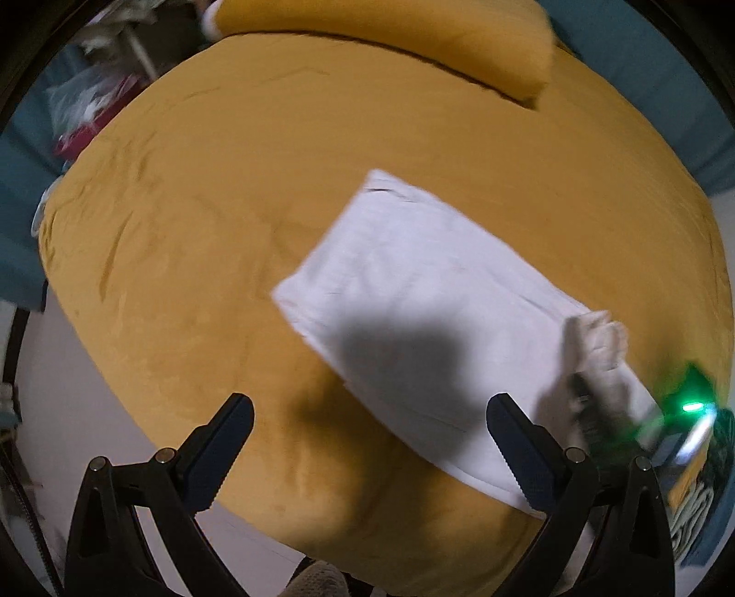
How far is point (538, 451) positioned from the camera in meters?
0.069

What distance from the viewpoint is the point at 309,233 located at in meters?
0.308

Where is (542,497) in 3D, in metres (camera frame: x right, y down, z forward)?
(0.055, 0.054, 0.060)

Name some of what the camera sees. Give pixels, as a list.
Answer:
- white pants (413, 299)
- mustard-yellow bed (229, 206)
- yellow pillow (391, 32)

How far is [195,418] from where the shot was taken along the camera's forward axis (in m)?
0.263

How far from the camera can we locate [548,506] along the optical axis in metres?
0.056

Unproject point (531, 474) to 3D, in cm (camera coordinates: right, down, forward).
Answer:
(5.5, 5.0, 6.9)

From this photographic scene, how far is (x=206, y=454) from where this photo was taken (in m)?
0.074

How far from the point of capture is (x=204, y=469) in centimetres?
7.1

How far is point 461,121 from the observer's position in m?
0.379

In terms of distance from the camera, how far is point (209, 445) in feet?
0.252
